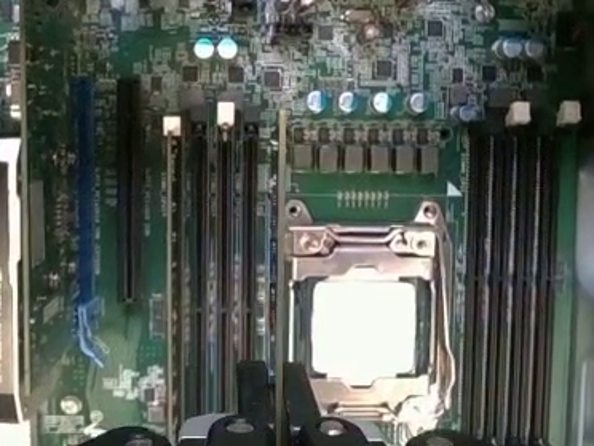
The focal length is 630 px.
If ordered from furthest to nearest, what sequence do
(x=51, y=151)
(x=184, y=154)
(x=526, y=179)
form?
(x=526, y=179) → (x=184, y=154) → (x=51, y=151)

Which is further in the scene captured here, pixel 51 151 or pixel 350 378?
pixel 350 378

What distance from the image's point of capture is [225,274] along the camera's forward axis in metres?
0.258

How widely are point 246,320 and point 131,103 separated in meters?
0.101

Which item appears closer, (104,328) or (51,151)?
(51,151)

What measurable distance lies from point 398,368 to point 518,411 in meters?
0.056

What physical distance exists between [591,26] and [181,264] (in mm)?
191

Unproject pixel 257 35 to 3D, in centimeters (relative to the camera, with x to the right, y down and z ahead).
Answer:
(-1.6, -7.6, 25.2)

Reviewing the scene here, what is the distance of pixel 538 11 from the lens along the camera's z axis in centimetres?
26.7

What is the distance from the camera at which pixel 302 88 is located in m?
0.257

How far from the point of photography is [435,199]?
0.269m

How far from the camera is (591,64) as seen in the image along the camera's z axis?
26.5cm

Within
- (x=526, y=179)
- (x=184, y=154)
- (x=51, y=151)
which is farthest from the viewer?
(x=526, y=179)

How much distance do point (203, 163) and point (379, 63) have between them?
8.3 centimetres

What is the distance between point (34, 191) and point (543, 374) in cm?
22.0

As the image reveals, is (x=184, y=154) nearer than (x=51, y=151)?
No

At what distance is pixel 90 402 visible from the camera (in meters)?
0.260

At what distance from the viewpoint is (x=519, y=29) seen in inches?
10.50

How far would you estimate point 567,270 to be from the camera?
280 mm

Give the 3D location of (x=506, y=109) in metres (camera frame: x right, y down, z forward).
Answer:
(0.085, -0.047, 0.265)

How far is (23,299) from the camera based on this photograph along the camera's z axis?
7.18 inches

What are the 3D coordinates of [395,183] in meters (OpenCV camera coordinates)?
(0.040, -0.017, 0.266)

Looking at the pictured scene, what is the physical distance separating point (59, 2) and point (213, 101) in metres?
0.072
